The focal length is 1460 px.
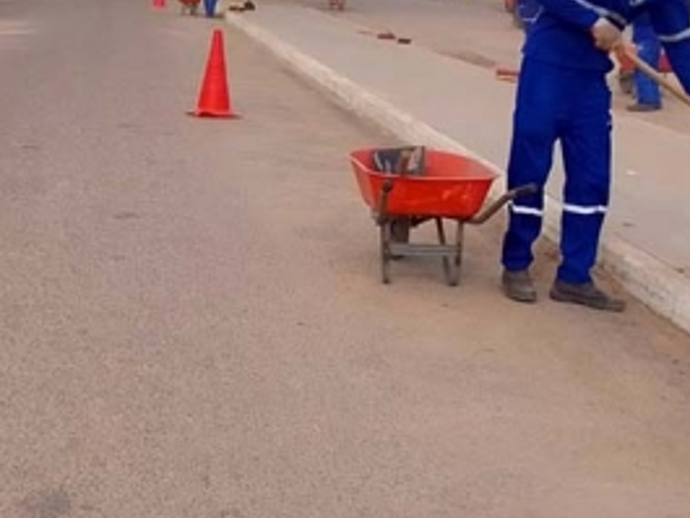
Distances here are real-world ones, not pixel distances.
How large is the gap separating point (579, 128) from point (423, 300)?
1.08 metres

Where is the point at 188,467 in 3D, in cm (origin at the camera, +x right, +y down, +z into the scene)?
(-51, 68, 473)

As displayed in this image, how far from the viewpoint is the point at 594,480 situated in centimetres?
489

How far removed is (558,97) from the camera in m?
6.90

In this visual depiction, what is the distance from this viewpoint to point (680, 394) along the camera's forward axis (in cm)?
591

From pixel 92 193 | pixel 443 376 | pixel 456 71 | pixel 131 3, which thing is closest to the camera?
pixel 443 376

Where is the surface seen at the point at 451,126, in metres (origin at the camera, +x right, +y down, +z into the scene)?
(0.89, -1.13, 12.59)

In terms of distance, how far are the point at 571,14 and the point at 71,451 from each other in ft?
10.7

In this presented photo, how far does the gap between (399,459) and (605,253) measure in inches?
129

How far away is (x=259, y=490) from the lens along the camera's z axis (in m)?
4.58

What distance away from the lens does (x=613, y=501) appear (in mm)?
4730

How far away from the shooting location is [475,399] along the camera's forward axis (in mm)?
5640

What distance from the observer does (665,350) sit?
6541mm

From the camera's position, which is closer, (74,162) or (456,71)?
(74,162)

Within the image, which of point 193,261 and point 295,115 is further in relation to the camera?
point 295,115

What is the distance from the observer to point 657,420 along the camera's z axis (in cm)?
557

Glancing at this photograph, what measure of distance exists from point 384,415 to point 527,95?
218cm

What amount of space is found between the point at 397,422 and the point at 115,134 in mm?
7482

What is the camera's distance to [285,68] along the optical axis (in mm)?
19993

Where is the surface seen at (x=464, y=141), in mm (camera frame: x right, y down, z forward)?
(922, -920, 11609)

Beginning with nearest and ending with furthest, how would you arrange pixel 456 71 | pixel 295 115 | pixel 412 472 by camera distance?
pixel 412 472
pixel 295 115
pixel 456 71

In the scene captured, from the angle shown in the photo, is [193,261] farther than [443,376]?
Yes

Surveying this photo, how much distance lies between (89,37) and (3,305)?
18.4 meters
